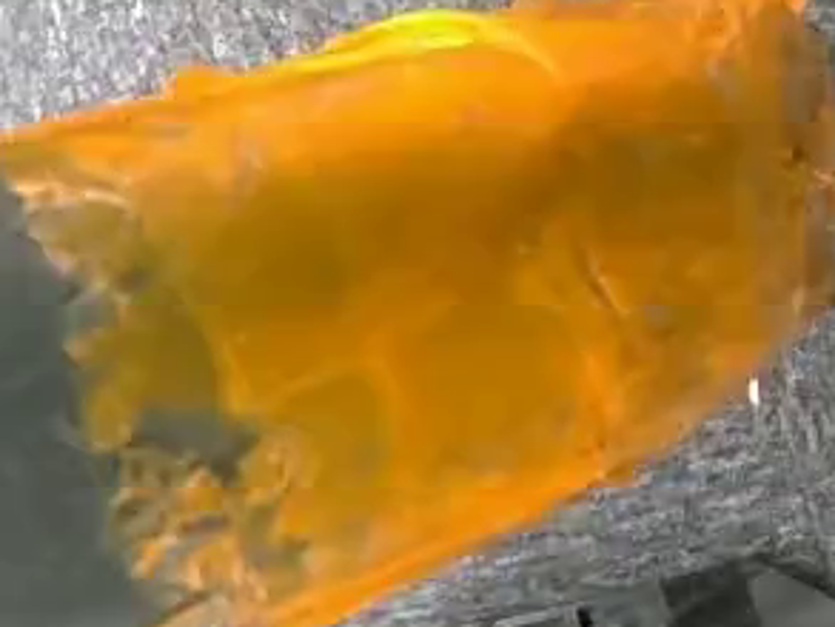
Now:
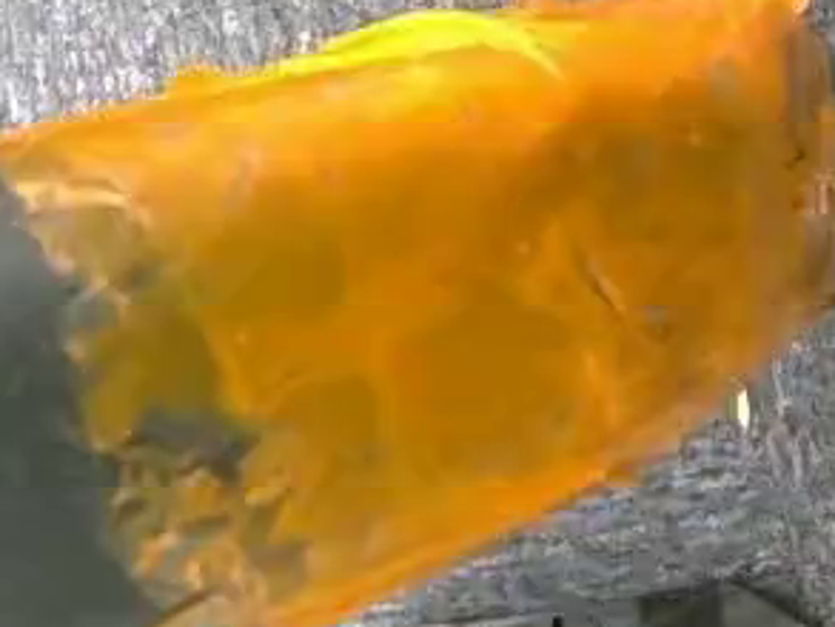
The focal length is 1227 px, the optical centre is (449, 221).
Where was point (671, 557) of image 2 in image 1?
[693, 540]
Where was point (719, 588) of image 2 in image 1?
[743, 567]
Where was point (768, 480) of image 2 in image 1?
[783, 455]
